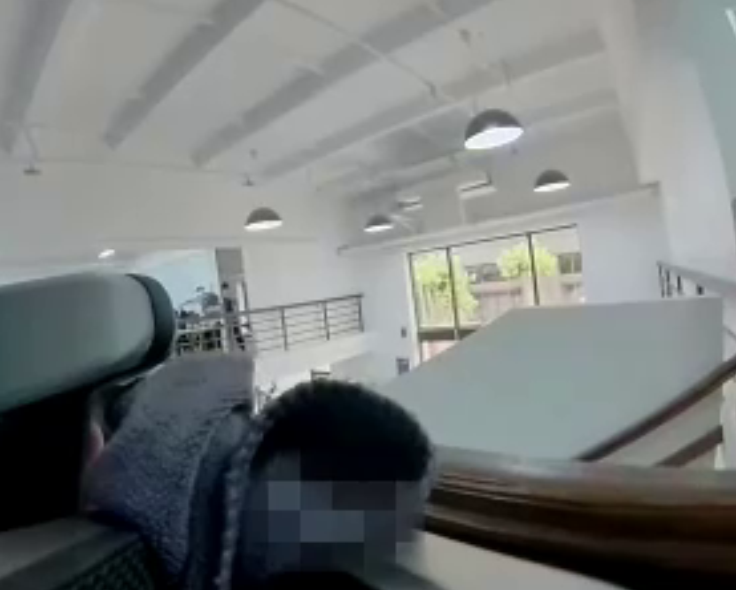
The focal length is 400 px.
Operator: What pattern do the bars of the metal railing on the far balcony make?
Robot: The bars make a pattern of horizontal lines between upright posts.
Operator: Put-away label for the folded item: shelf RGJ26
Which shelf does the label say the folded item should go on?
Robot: It should go on shelf RGJ26.
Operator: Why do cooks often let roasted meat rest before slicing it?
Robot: Resting helps the meat keep more of its juices when it is cut.
Operator: Quick sanity check: the spot at pixel column 288, row 54 more than 800 cm out from the camera? Format: JSON
Robot: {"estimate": false}
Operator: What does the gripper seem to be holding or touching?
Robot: It seems to be holding a fuzzy greyish cloth.
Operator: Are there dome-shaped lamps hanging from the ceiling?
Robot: Yes, several dome-shaped lamps hang from the ceiling.
